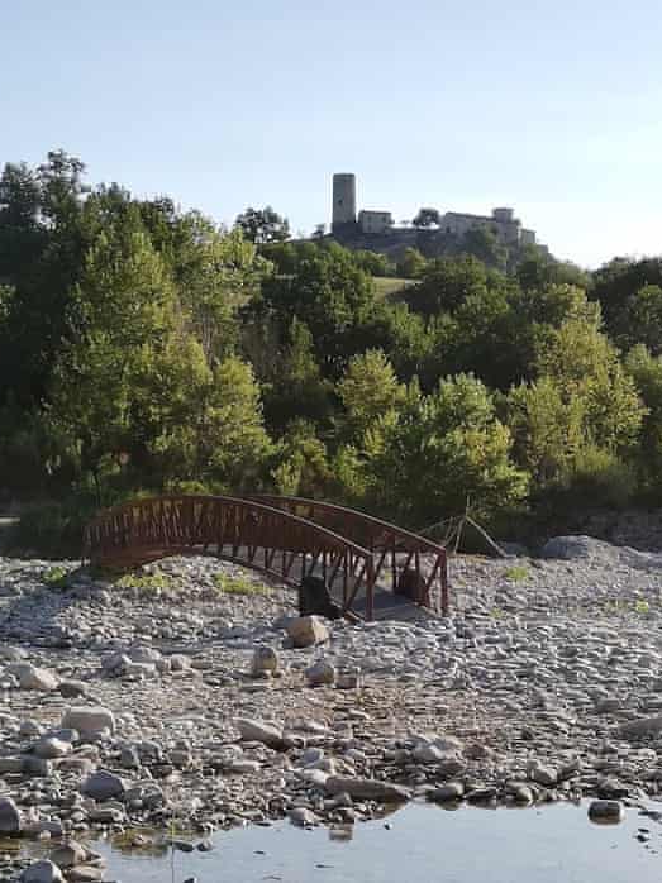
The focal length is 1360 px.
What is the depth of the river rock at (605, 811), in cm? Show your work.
Endpoints: (587, 810), (623, 812)
Physical span ≈ 36.2 cm
Span in pixels = √((623 − 587)² + (812 − 810)²) = 36 px
Distance from the camera = focal length × physical span / span in pixels = 1360 × 36.2 / 36 = 1367.6 cm
